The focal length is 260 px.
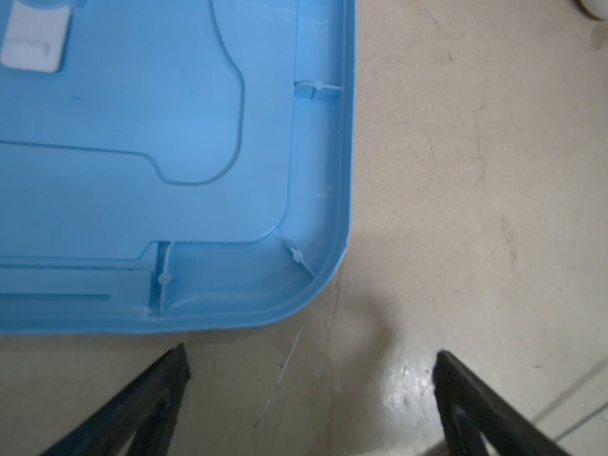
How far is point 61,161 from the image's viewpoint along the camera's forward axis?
0.096 meters

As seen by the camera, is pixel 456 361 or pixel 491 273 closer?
pixel 456 361

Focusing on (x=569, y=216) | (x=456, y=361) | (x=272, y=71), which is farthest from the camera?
(x=569, y=216)

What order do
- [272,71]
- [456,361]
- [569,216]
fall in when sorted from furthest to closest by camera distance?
[569,216] → [272,71] → [456,361]

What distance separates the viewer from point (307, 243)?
108 millimetres

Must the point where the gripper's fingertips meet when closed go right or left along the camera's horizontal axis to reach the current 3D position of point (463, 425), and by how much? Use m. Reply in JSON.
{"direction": "right", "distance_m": 0.049}

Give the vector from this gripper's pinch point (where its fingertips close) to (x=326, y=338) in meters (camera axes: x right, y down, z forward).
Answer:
(0.008, -0.004, 0.014)

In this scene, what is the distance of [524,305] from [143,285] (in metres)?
0.170

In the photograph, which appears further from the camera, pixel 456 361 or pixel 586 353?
pixel 586 353

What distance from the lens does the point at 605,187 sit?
0.450ft

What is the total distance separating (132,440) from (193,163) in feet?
0.292

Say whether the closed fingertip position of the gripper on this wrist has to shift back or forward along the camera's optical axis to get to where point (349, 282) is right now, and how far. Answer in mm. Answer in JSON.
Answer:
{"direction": "forward", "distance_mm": 17}

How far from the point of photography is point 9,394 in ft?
0.305

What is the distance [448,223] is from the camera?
0.400 feet

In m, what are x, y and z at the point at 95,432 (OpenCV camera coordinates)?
(-0.049, 0.045, 0.063)

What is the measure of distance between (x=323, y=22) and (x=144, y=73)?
0.268ft

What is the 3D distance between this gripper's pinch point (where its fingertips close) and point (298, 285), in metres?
0.028

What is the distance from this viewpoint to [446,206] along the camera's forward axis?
4.83 inches

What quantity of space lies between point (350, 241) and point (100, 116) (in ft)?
0.364

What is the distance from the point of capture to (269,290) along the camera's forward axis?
10.2cm

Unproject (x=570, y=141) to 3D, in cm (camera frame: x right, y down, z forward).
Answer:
(14.8, -4.5, 13.7)

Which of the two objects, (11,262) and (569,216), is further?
(569,216)

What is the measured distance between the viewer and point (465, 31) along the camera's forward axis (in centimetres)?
13.4

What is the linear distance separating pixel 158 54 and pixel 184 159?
0.043 metres

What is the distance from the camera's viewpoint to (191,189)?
0.102m

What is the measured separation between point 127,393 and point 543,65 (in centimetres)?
23.6

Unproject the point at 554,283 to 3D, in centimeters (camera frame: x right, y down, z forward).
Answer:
(12.7, 2.6, 12.7)
